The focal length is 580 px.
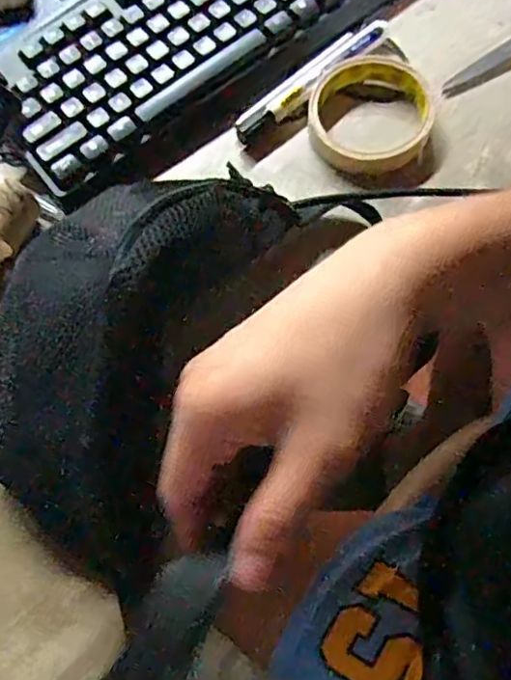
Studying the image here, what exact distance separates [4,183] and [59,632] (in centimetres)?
27.7

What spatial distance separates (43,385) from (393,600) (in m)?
0.334

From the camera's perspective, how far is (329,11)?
45.7 cm

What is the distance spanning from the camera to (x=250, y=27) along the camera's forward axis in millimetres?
445

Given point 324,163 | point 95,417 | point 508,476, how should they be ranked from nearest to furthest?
point 95,417 → point 324,163 → point 508,476

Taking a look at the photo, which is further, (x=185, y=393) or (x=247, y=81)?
(x=247, y=81)

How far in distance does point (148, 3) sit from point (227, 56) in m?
0.077

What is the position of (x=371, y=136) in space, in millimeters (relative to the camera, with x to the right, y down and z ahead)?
(82, -143, 428)

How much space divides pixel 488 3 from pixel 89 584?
1.683 ft

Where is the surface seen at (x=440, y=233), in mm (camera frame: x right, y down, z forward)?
(63, -36, 205)

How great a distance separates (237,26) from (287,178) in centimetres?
12.5

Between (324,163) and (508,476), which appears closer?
(324,163)

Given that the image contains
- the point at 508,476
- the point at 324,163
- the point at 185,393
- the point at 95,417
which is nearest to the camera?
the point at 185,393

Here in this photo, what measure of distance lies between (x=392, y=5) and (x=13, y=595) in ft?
1.611

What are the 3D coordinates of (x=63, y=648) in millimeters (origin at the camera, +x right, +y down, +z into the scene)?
(-105, 169, 304)

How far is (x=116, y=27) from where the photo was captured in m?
0.447

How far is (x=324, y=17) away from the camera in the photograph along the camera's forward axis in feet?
1.491

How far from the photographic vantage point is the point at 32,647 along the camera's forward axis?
306 mm

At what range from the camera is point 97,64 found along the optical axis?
0.436 m

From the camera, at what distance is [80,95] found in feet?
1.406

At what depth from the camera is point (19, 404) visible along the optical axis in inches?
13.67

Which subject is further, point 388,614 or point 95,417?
point 388,614

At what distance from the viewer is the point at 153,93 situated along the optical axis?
16.82 inches
